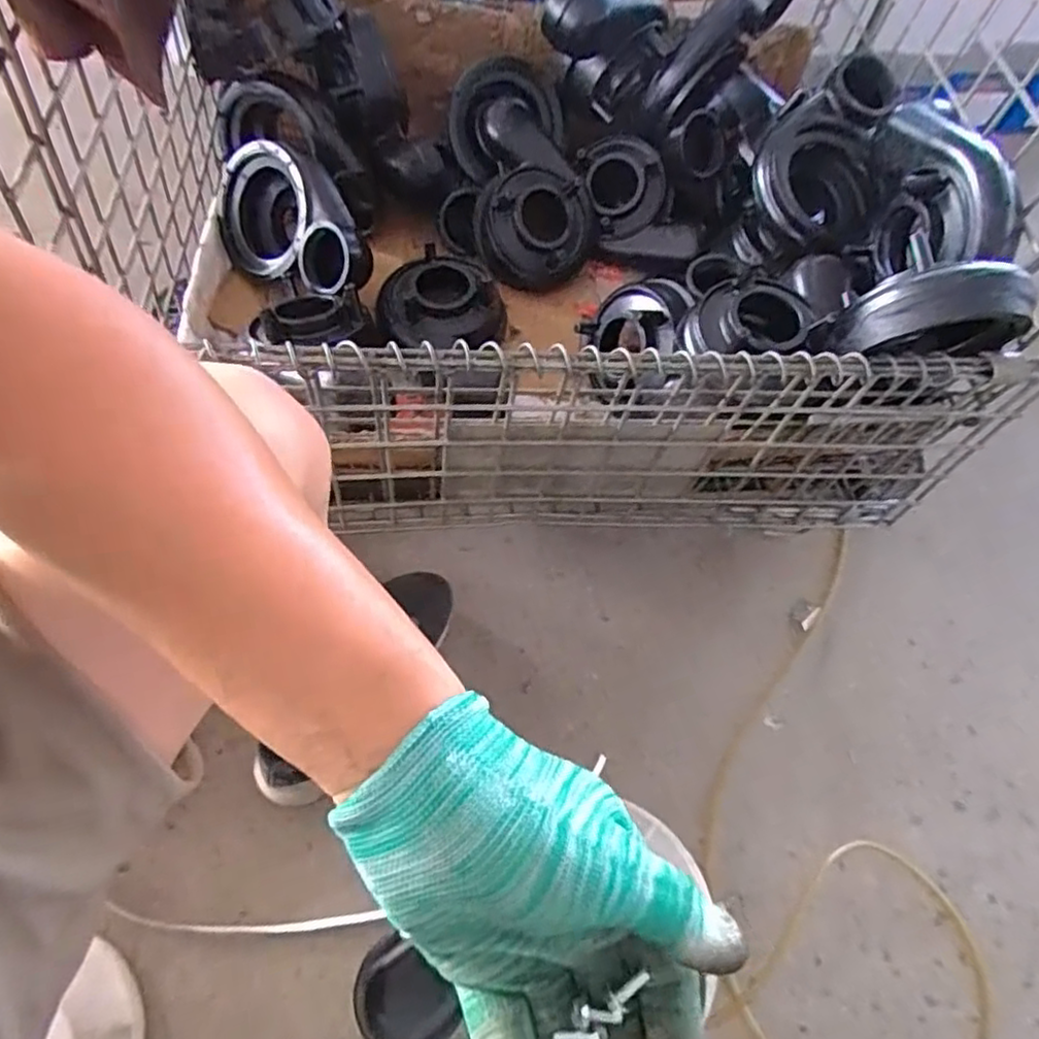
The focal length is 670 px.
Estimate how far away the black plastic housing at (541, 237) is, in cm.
83.3
